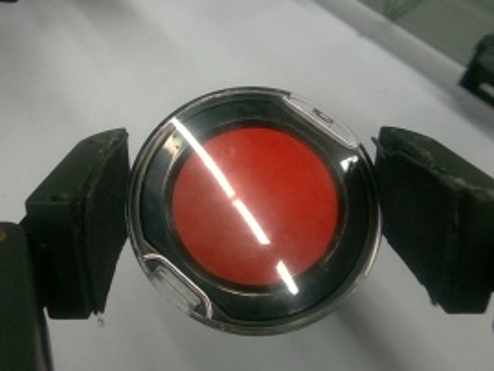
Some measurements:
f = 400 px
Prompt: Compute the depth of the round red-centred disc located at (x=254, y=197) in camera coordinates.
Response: 3.3 inches

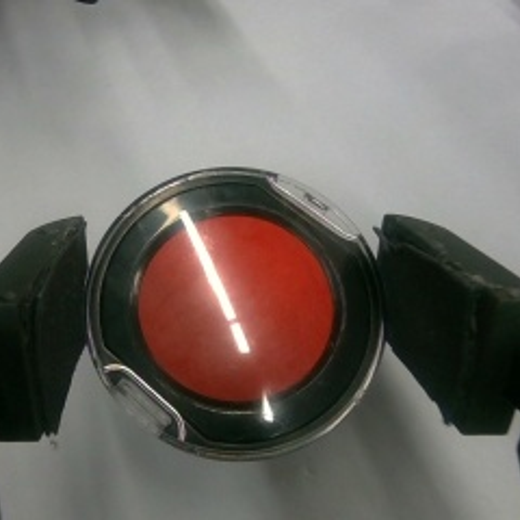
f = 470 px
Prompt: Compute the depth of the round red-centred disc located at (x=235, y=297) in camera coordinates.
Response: 3.4 inches

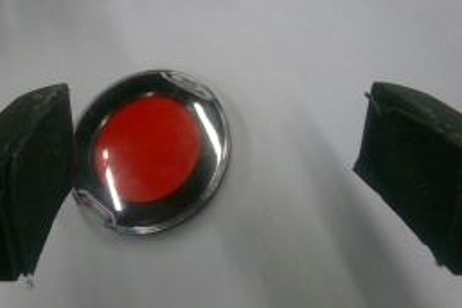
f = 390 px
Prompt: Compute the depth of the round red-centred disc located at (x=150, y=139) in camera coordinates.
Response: 5.5 inches

